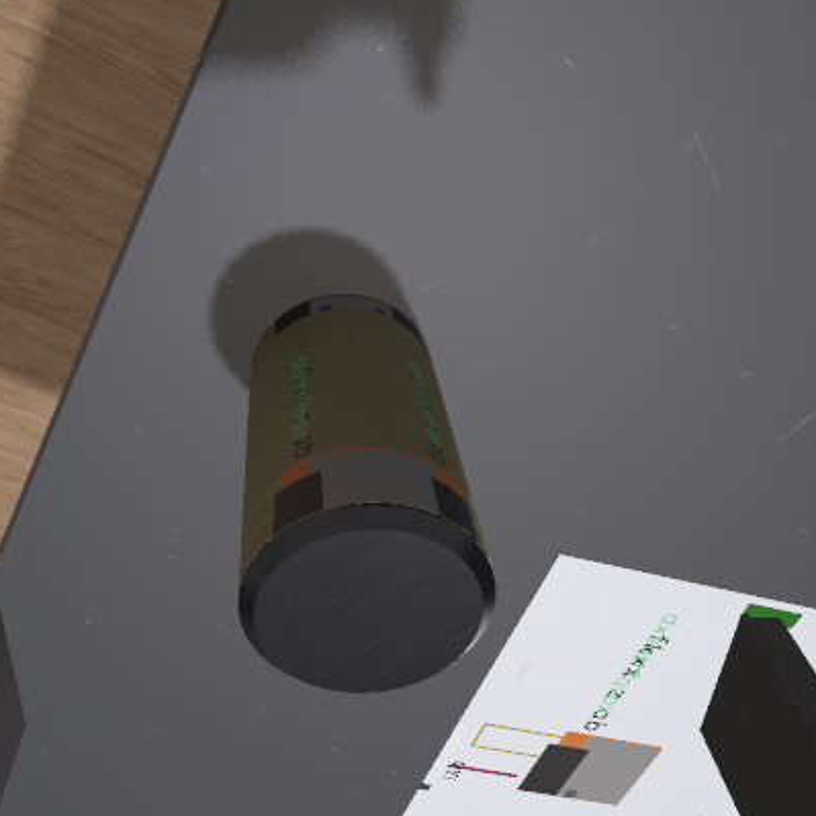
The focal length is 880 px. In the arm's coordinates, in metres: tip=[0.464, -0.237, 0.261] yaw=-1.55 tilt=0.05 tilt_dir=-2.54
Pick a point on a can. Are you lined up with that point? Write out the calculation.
Can: pixel (356, 504)
Going straight down, the gripper lands at: (317, 195)
Gap right in the image ≈ 0.006 m
Gap up in the image ≈ -0.033 m
Image right, in the arm's axes = (cos(yaw), sin(yaw)) = (cos(-1.55), sin(-1.55)) = (0.021, -1.000)
Image up, in the arm's axes = (-sin(yaw), cos(yaw)) = (1.000, 0.021)
Move = gap right × image right + gap up × image up = 0.006 × (0.021, -1.000) + (-0.033) × (1.000, 0.021) = (-0.033, -0.007) m
New position = tip + move = (0.464, -0.237) + (-0.033, -0.007) = (0.431, -0.244) m
Distance to move = √((-0.033)² + (-0.007)²) = 0.034 m
Lined up (within 0.02 m)? 0.034 ≥ 0.02, so no
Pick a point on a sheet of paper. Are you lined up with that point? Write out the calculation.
Sheet of paper: pixel (632, 710)
Going straight down, the gripper lands at: (317, 195)
Gap right in the image ≈ 0.164 m
Gap up in the image ≈ -0.261 m
Image right, in the arm's axes = (cos(yaw), sin(yaw)) = (cos(-1.55), sin(-1.55)) = (0.021, -1.000)
Image up, in the arm's axes = (-sin(yaw), cos(yaw)) = (1.000, 0.021)
Move = gap right × image right + gap up × image up = 0.164 × (0.021, -1.000) + (-0.261) × (1.000, 0.021) = (-0.258, -0.169) m
New position = tip + move = (0.464, -0.237) + (-0.258, -0.169) = (0.206, -0.406) m
Distance to move = √((-0.258)² + (-0.169)²) = 0.308 m
Lined up (within 0.02 m)? 0.308 ≥ 0.02, so no
